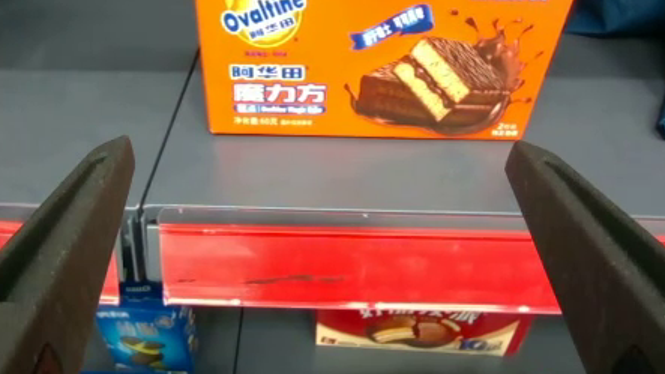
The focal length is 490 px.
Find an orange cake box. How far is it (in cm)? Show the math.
Location: (379, 32)
Edge pixels: (199, 29), (559, 35)
Span in pixels = √((559 − 199)² + (35 − 29)²) = 360 px
Physical span ≈ 17.5 cm
Depth = focal length × physical span / span in pixels = 490 × 17.5 / 360 = 23.8 cm
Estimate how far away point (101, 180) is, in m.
0.10
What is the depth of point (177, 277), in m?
0.25
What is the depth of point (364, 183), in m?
0.25
